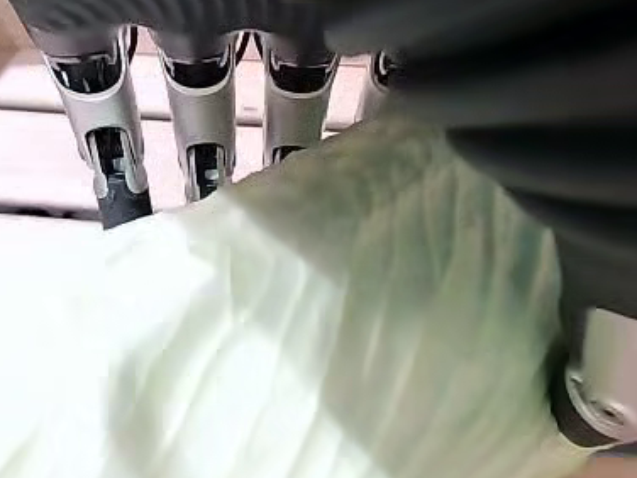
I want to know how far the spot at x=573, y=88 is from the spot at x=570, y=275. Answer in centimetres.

The distance is about 4.1 centimetres.

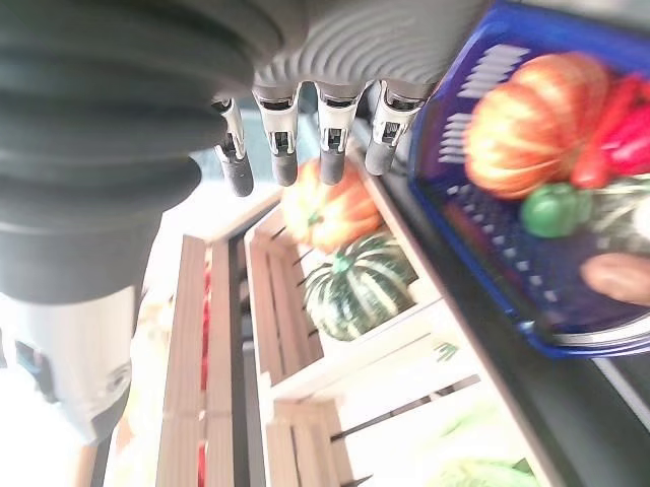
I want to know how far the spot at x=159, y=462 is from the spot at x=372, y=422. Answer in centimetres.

The distance is about 35.6 centimetres.

